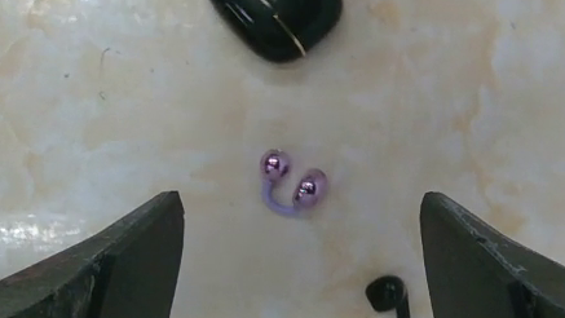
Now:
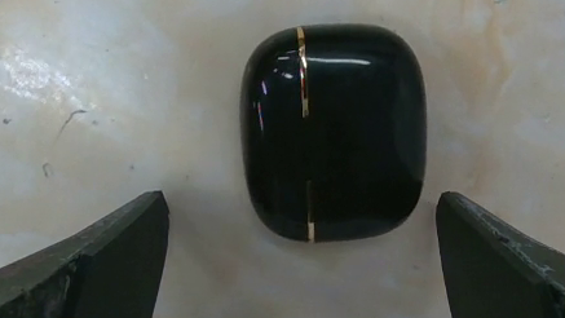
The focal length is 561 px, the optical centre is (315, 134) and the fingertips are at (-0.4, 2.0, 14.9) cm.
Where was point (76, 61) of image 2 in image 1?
[92, 19]
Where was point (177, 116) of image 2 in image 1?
[166, 30]
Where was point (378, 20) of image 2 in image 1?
out of view
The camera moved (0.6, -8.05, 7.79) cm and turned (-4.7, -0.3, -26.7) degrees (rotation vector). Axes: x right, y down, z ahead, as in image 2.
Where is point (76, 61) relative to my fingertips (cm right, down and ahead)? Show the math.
In image 1: (92, 19)
Lens distortion: small
Without the rotation = (92, 19) rotated by (4.7, 0.3, 26.7) degrees = (177, -119)
Shift in y = -119 − 61 = -180 px
Pixels from centre = -119 − 134 = -253 px
Depth = (focal length × move down − pixels from centre × move ahead) / shift = (561 × (-8.05) − (-253) × 7.79) / (-180) = (-4516.05 − (-1970.87)) / (-180) = -2545.18 / (-180) = 14.1 cm
Right of the camera = (x − centre x) × depth / focal length = (76 − 315) × 14.1 / 561 = -6.0 cm
Down from the camera = (y − centre y) × depth / focal length = (61 − 134) × 14.1 / 561 = -1.8 cm
From the fingertips = (right, down, depth) − fingertips = (-6.0, -1.8, 14.1) − (-0.4, 2.0, 14.9) = (-5.6, -3.8, -0.8) cm
Would closing now pinch that exact spot? no
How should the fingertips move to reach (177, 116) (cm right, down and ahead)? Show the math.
In image 1: (166, 30)
Lens distortion: small
Without the rotation = (166, 30) rotated by (4.7, 0.3, 26.7) degrees = (240, -74)
Shift in y = -74 − 116 = -190 px
Pixels from centre = -74 − 134 = -208 px
Depth = (focal length × move down − pixels from centre × move ahead) / shift = (561 × (-8.05) − (-208) × 7.79) / (-190) = (-4516.05 − (-1620.32)) / (-190) = -2895.73 / (-190) = 15.2 cm
Right of the camera = (x − centre x) × depth / focal length = (177 − 315) × 15.2 / 561 = -3.7 cm
Down from the camera = (y − centre y) × depth / focal length = (116 − 134) × 15.2 / 561 = -0.5 cm
From the fingertips = (right, down, depth) − fingertips = (-3.7, -0.5, 15.2) − (-0.4, 2.0, 14.9) = (-3.3, -2.5, 0.3) cm
Would closing now pinch that exact spot? no
